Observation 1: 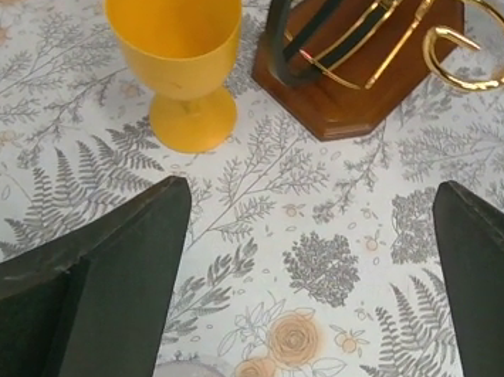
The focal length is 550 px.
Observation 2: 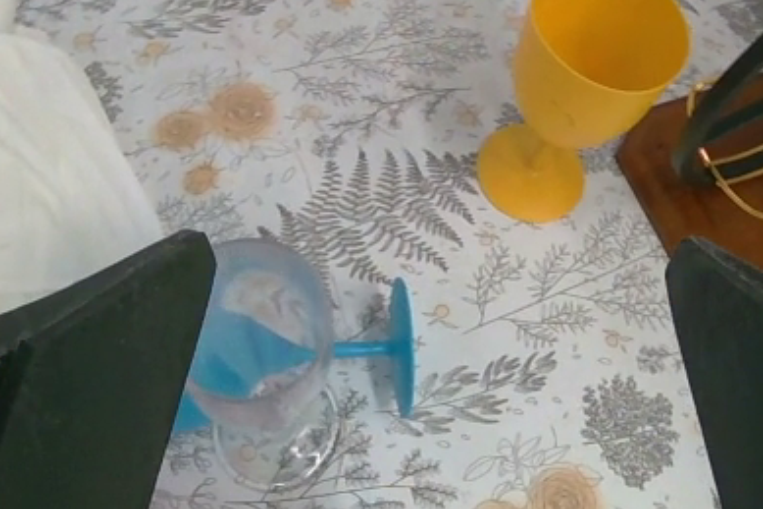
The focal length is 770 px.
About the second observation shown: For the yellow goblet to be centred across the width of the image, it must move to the left.
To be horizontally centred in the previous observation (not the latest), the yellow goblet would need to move right.
